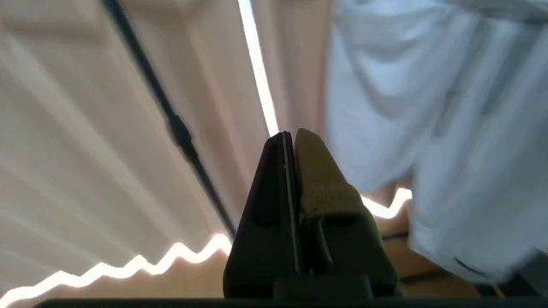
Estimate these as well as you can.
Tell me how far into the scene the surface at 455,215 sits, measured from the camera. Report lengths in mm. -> roughly 642 mm
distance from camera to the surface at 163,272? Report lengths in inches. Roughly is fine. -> roughly 48 in
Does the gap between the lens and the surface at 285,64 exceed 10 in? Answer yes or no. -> yes
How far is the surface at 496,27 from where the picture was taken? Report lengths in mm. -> roughly 359 mm
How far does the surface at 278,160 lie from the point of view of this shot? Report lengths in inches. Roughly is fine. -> roughly 4 in
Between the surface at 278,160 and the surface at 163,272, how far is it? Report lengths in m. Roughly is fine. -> roughly 1.30 m
